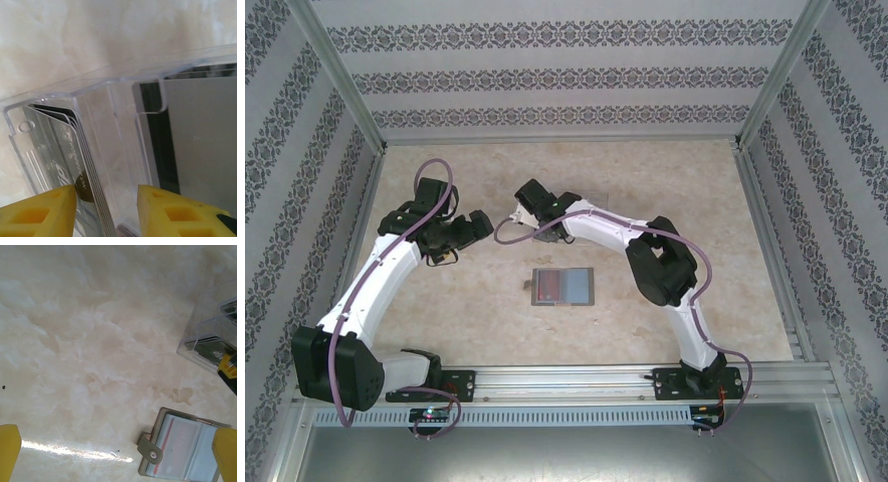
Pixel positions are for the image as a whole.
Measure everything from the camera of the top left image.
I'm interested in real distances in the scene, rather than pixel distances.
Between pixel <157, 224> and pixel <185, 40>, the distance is 15.8 cm.
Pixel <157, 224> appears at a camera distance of 6.1 cm.
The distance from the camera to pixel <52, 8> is 11.1 cm.
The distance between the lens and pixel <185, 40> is 17.3 cm.
